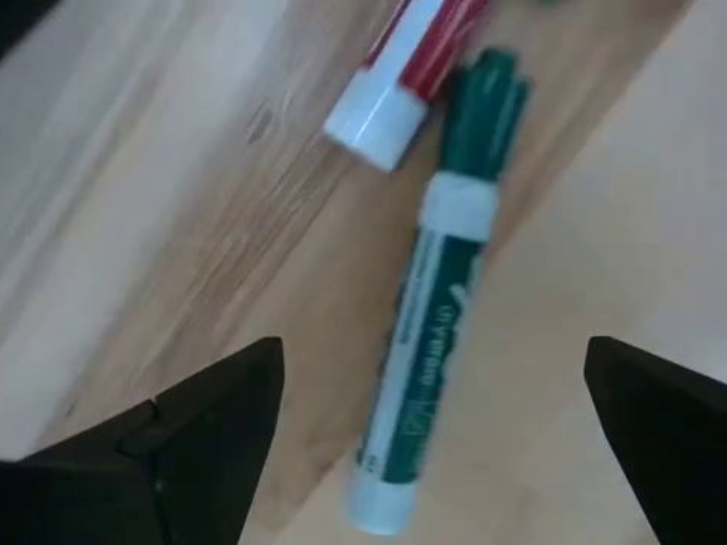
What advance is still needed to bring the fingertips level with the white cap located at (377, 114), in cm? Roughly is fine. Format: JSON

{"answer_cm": 1}

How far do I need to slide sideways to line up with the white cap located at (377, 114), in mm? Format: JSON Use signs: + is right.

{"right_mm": -14}

